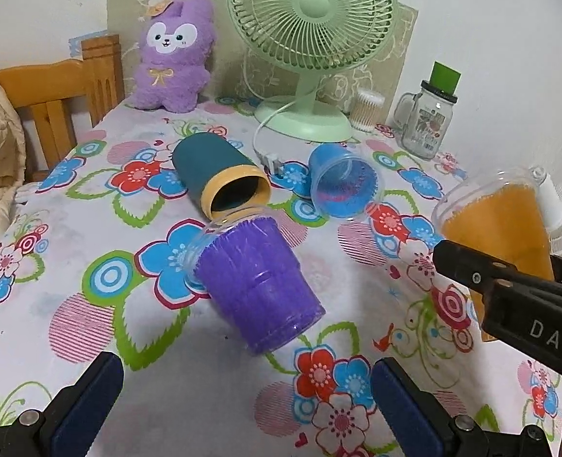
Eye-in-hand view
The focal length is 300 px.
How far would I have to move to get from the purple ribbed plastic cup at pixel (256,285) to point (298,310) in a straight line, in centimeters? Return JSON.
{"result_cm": 2.8}
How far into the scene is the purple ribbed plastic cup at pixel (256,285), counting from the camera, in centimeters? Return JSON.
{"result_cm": 16.9}
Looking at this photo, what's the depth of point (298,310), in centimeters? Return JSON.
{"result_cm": 16.6}
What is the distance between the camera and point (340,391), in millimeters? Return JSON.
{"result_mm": 182}
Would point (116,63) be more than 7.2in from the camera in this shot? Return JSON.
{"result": true}
